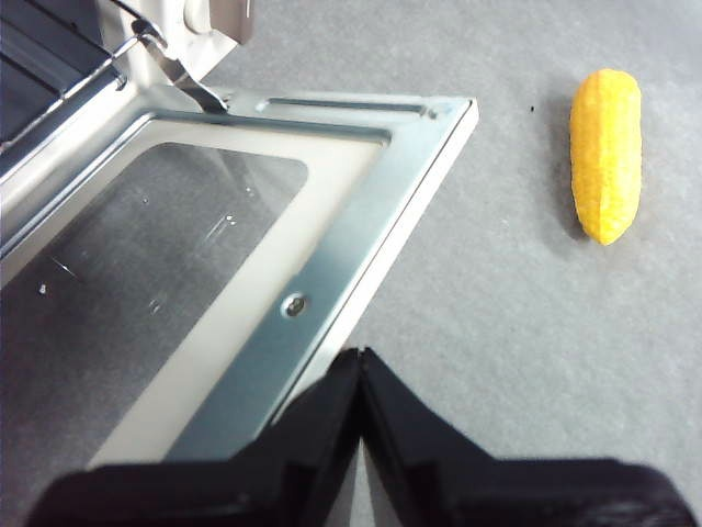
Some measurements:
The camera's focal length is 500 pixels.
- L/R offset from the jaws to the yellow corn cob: 0.159 m right
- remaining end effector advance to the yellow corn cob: 0.227 m
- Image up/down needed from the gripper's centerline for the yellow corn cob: up
